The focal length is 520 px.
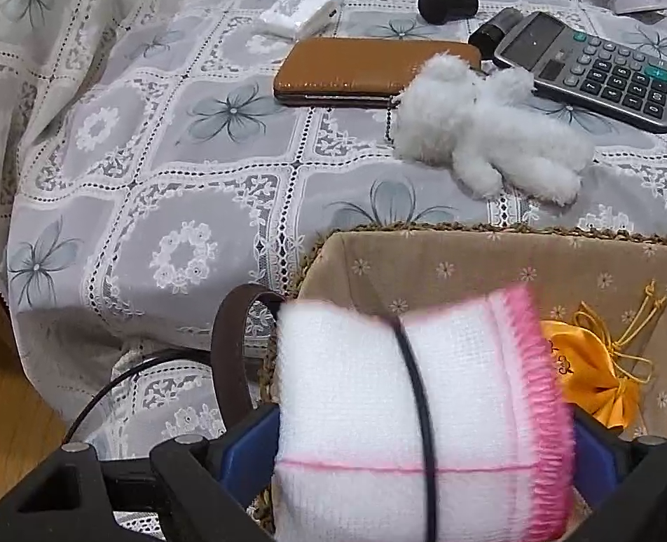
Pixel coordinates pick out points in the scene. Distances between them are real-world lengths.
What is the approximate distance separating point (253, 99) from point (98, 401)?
0.246 metres

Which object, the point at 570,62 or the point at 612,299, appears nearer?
the point at 612,299

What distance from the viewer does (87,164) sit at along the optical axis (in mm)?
376

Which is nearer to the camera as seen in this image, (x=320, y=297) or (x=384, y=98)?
(x=320, y=297)

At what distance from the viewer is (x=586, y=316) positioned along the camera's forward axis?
27.6 centimetres

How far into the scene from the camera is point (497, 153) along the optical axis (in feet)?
0.898

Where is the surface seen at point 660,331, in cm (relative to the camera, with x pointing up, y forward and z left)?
(-3.6, 26.9, -19.6)

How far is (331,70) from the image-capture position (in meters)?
0.371

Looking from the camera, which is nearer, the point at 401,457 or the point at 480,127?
the point at 401,457

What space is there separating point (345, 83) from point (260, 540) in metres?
0.341

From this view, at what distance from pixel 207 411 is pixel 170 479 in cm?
21.4

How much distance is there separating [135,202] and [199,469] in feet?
0.930

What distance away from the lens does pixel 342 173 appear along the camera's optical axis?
0.315 meters

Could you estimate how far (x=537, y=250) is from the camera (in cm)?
26.8

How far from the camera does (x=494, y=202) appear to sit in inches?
11.15

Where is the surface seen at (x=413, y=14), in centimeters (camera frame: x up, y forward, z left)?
(25.8, 47.5, -7.1)

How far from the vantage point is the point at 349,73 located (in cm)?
36.6
